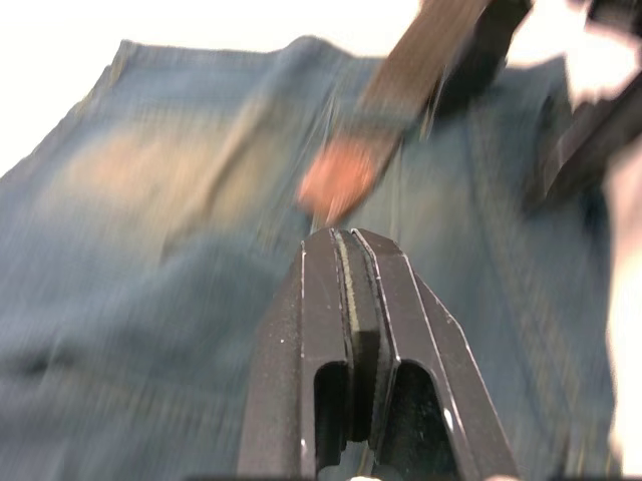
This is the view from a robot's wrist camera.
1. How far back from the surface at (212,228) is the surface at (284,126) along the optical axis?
Taking the surface at (212,228) as the reference, the surface at (284,126) is farther away by 1.3 inches.
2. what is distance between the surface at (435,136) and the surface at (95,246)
Measured point to point, the surface at (435,136) and the surface at (95,246) are 8.3 inches apart.
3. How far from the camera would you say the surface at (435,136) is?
In this image, the depth of the surface at (435,136) is roughly 8.4 inches.
